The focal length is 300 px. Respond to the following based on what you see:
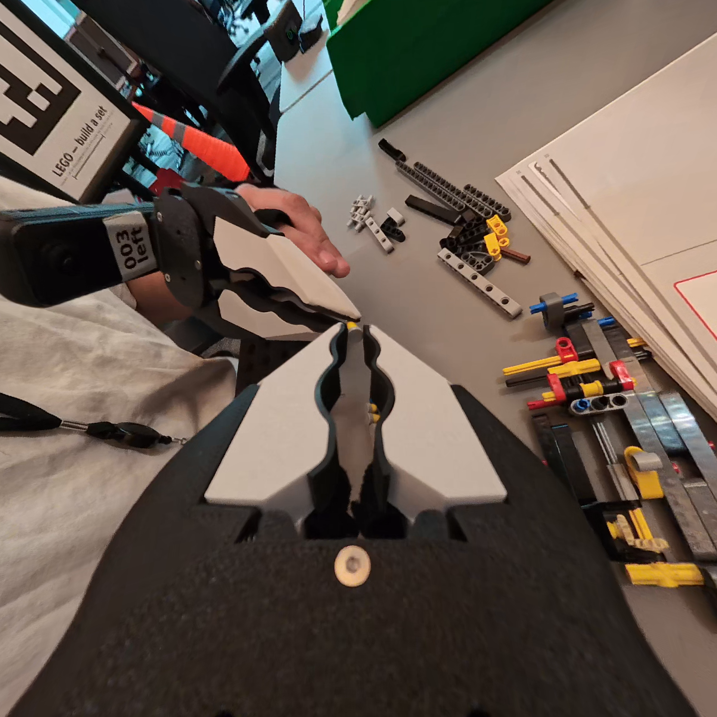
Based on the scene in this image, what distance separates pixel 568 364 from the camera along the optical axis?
0.563ft

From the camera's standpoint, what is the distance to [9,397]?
0.194 meters

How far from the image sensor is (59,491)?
196 millimetres

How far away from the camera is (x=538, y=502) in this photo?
63 millimetres

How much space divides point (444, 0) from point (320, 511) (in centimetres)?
46.3

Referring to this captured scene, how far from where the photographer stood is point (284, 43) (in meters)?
0.617

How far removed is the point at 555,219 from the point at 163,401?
0.360m

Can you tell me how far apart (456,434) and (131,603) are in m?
0.072

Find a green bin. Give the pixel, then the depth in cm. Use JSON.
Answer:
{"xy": [419, 50], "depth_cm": 31.1}

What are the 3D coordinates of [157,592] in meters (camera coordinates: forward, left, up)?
(0.050, 0.033, -0.039)

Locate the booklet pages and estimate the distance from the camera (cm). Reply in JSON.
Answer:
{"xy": [640, 174], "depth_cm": 19.5}

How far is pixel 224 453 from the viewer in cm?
7.4

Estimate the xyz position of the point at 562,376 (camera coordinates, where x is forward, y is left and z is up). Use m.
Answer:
(0.172, -0.117, -0.011)

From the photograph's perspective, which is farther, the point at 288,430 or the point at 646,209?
the point at 646,209

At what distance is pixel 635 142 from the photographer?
205 mm

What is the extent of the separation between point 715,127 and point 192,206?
32.0cm

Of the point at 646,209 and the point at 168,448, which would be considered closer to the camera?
the point at 646,209

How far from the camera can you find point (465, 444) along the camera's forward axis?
0.075 meters

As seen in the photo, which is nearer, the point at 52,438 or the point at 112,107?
the point at 52,438
